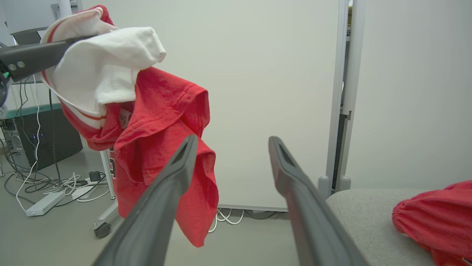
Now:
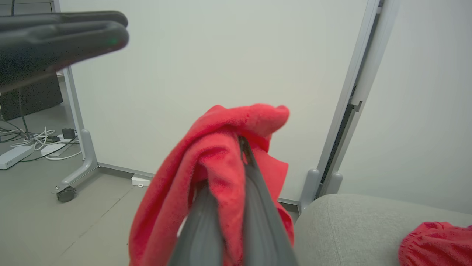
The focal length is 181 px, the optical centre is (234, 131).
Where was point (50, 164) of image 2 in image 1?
[81, 206]
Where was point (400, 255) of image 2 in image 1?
[393, 221]
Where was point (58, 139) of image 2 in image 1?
[86, 183]
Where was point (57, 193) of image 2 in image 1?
[95, 230]
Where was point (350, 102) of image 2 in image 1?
[342, 113]
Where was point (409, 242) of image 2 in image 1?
[397, 209]
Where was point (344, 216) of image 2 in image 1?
[351, 205]
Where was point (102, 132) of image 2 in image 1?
hidden
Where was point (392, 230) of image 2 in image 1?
[390, 209]
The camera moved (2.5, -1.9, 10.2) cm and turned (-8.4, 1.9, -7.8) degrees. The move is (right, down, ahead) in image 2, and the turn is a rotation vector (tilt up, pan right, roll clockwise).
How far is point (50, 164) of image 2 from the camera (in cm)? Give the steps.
In image 1: (81, 206)
Lens distortion: too large to triangulate
Depth ≈ 89.8 cm
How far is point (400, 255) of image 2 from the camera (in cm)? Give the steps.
In image 1: (393, 221)
Lens distortion: too large to triangulate
Depth ≈ 21.4 cm
